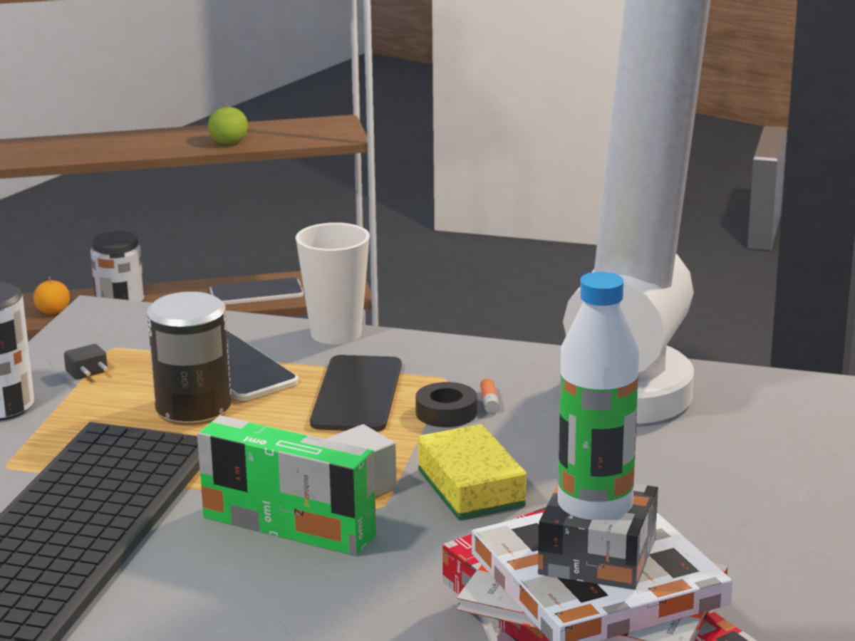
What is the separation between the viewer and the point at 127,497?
1.591m

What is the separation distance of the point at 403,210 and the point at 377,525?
9.691 ft

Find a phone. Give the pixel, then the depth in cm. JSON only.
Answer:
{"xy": [356, 392], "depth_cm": 179.0}

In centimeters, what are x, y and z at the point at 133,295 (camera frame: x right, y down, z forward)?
(-51.7, -4.3, 320.6)

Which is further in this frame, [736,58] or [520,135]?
[736,58]

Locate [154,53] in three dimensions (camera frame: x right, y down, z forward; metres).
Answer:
(-0.742, -0.724, 4.949)

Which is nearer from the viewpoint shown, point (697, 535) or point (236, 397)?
point (697, 535)

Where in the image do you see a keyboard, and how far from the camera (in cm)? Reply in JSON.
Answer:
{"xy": [85, 523], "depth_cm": 155.4}

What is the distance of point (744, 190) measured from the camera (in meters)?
4.595

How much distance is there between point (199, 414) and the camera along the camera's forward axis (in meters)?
1.744

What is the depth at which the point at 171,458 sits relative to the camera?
165.4 cm

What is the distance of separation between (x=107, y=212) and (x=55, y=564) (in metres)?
3.086

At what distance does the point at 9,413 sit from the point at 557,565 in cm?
66.5

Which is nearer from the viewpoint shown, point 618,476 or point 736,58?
point 618,476

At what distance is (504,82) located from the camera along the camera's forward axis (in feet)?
13.663

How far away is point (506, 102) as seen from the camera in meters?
4.183

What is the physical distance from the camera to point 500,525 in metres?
1.400

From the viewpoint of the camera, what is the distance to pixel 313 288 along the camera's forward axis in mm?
1886

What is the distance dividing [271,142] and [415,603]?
176.1cm
